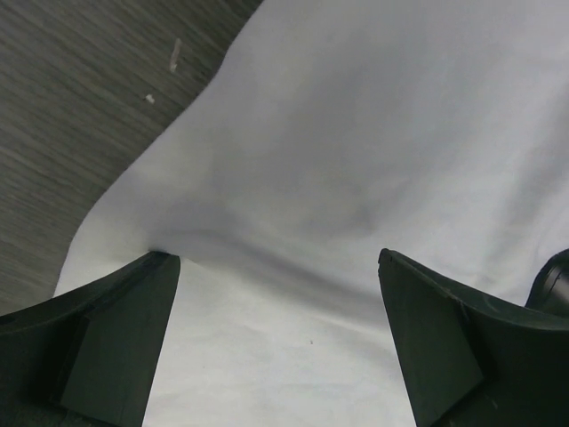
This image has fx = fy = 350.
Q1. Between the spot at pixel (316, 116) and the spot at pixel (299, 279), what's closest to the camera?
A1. spot at pixel (316, 116)

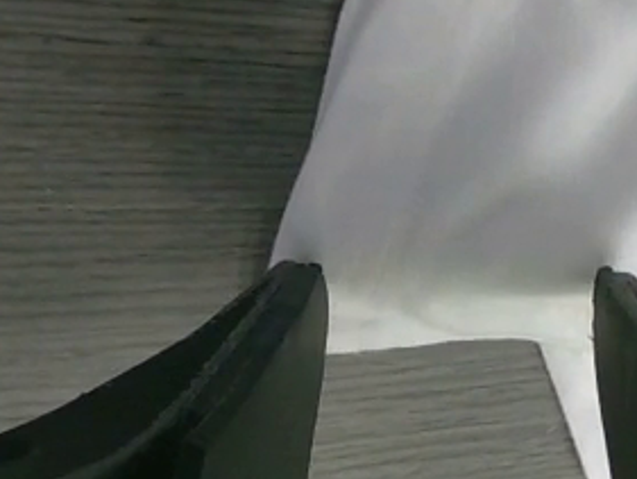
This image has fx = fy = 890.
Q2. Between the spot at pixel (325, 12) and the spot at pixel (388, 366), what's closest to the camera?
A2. spot at pixel (325, 12)

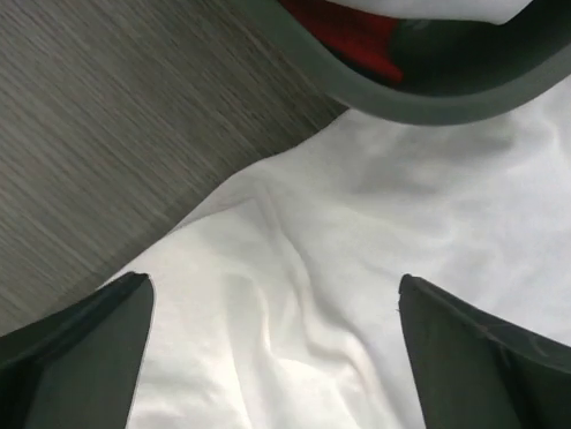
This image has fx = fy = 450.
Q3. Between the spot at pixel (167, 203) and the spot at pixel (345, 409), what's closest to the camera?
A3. spot at pixel (167, 203)

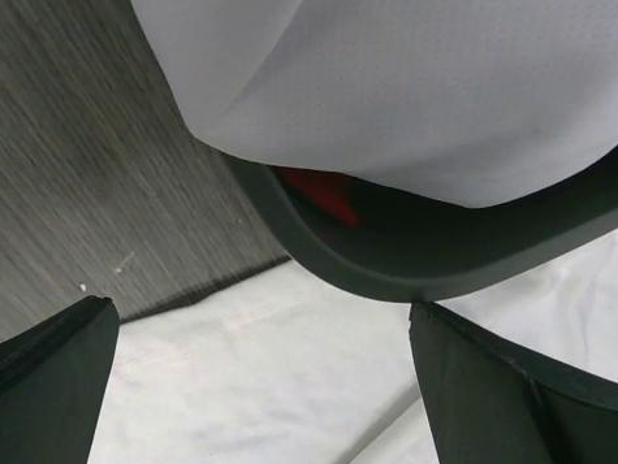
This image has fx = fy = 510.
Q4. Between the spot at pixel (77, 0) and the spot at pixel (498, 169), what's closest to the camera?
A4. spot at pixel (498, 169)

